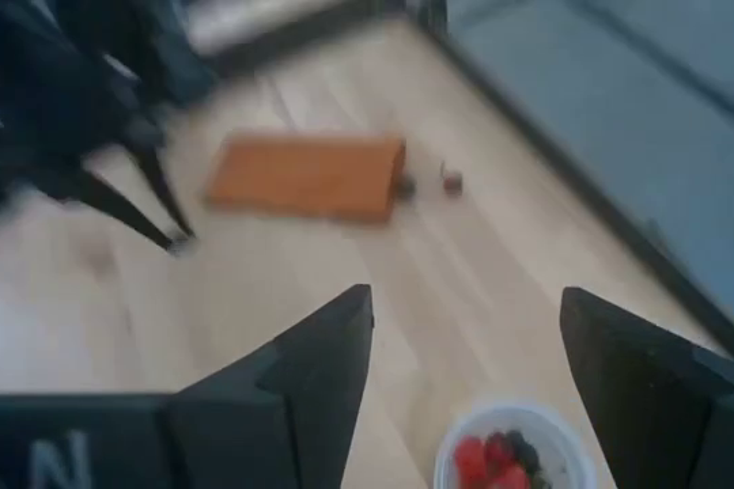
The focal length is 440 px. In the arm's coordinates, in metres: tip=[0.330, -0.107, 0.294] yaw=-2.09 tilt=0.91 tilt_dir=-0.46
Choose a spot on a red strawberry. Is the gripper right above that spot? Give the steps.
Red strawberry: at (472, 467)
Spot straight below the gripper: (469, 445)
Error right in the picture ≈ 0.002 m
Error up in the picture ≈ -0.015 m
Picture right, in the arm's axes = (cos(yaw), sin(yaw)) = (cos(-2.09), sin(-2.09)) = (-0.496, -0.868)
Picture up, in the arm's axes = (-sin(yaw), cos(yaw)) = (0.868, -0.496)
Move = error right × picture right + error up × picture up = 0.002 × (-0.496, -0.868) + (-0.015) × (0.868, -0.496) = (-0.014, 0.006) m
Goal = tip + move = (0.330, -0.107) + (-0.014, 0.006) = (0.316, -0.101) m
Length of the move = √((-0.014)² + 0.006²) = 0.015 m
Lined up (within 0.02 m)? 0.015 < 0.02, so yes
